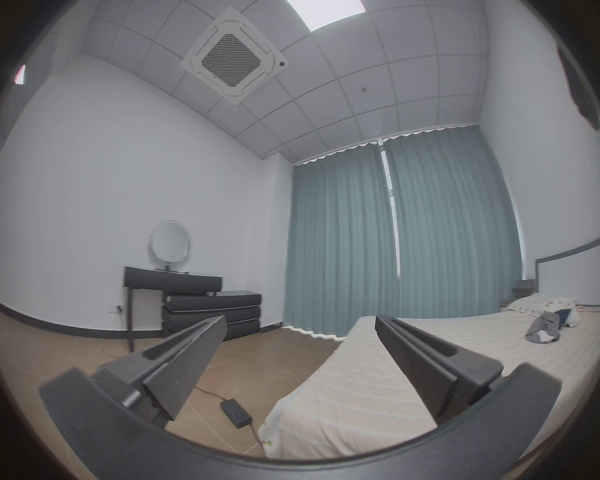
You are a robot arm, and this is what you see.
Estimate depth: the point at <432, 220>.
5.2 ft

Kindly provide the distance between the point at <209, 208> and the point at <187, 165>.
2.1 ft

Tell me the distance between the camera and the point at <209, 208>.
6.5 ft

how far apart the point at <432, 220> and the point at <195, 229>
9.4 ft

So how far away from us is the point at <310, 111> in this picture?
5.9 ft

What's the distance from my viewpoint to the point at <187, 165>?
5.6 ft

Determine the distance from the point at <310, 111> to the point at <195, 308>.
8.8 ft

